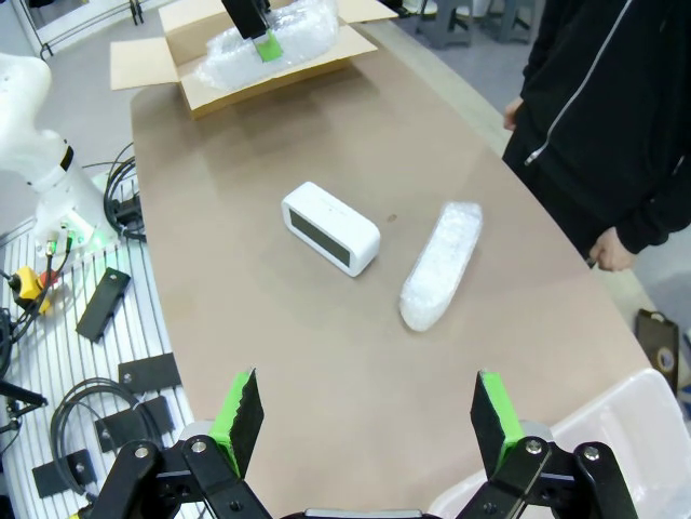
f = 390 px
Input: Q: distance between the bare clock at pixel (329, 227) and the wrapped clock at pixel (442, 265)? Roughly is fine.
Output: ~14 centimeters
